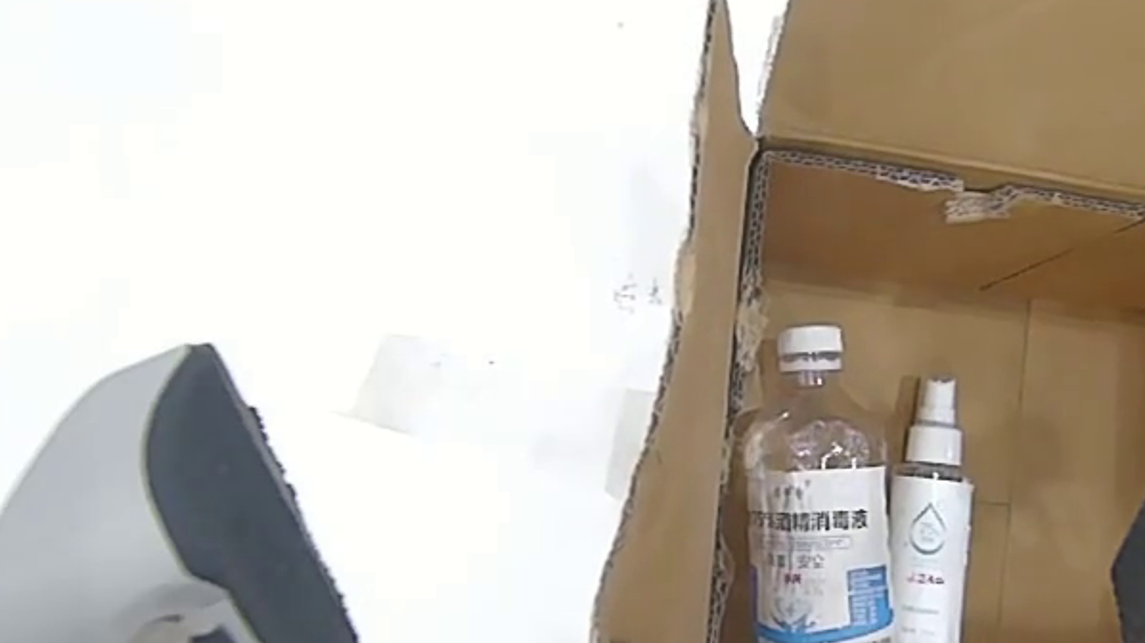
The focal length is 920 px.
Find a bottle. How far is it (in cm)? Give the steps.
Pixel: (814, 464)
Edge pixels: (748, 529), (884, 522)
Apparent size = √((884 − 748)² + (529 − 522)²) = 136 px
Real size ≈ 5.9 cm
Depth = focal length × real size ÷ apparent size = 920 × 5.9 ÷ 136 = 39.9 cm
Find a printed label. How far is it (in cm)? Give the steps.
Pixel: (824, 619)
Edge pixels: (755, 579), (886, 572)
Apparent size = √((886 − 755)² + (579 − 572)²) = 131 px
Real size ≈ 5.7 cm
Depth = focal length × real size ÷ apparent size = 920 × 5.7 ÷ 131 = 40.0 cm
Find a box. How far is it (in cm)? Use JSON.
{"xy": [1138, 113], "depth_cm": 30.3}
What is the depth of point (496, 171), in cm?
45.3
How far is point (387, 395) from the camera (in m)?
0.44
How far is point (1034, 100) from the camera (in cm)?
30.0
